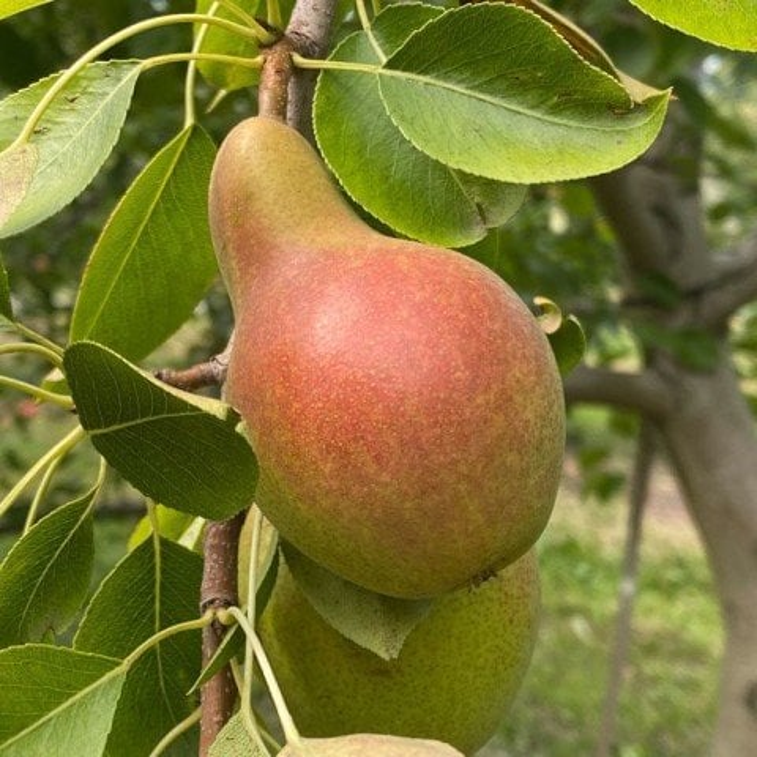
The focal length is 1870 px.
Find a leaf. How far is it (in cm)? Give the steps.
Position in the image: (152, 253)
Edge pixels: (112, 347), (201, 130)
Size in pixels = sqrt((201 - 112)^2 + (347 - 130)^2) = 235 px
Physical size: about 5.6 cm
Depth = focal length * physical size / size in pixels = 1870 * 5.6 / 235 = 44.6 cm
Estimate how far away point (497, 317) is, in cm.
35.6
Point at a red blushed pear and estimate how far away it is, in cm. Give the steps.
Position in the image: (380, 382)
Edge pixels: (234, 131), (489, 571)
Size in pixels = sqrt((489 - 234)^2 + (571 - 131)^2) = 509 px
Physical size: about 9.6 cm
Depth = focal length * physical size / size in pixels = 1870 * 9.6 / 509 = 35.3 cm
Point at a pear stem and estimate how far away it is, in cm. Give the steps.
Position in the image: (275, 81)
Edge pixels: (270, 117), (283, 37)
Size in pixels = sqrt((283 - 270)^2 + (117 - 37)^2) = 81 px
Physical size: about 1.8 cm
Depth = focal length * physical size / size in pixels = 1870 * 1.8 / 81 = 41.6 cm
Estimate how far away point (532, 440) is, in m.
0.352
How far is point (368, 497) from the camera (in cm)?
34.5
